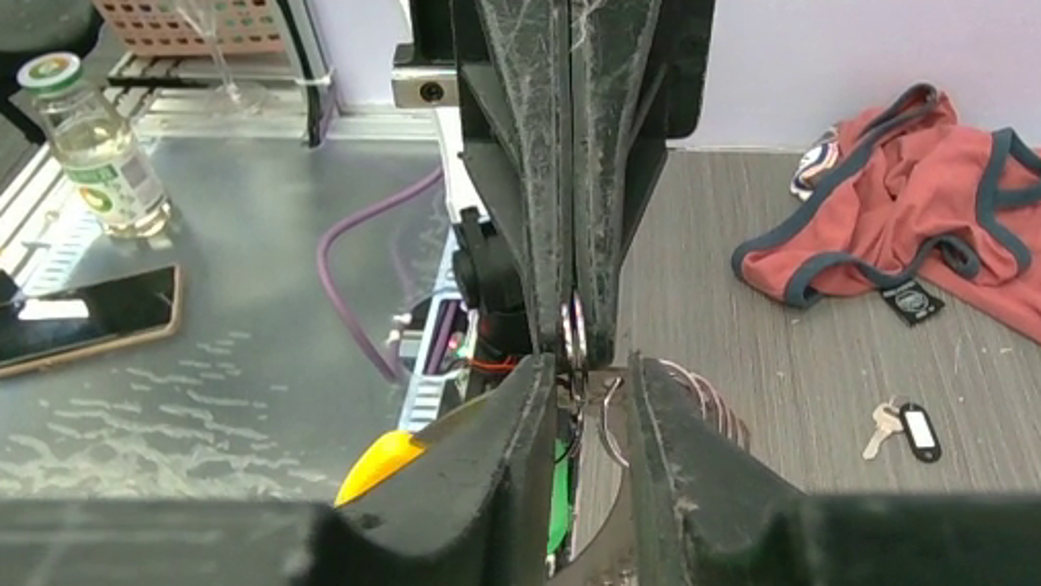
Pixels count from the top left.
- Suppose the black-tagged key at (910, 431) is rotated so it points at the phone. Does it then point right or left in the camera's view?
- Left
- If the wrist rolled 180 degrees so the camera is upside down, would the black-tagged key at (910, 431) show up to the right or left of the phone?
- Left
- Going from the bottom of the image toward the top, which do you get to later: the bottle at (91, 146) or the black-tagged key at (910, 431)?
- The bottle
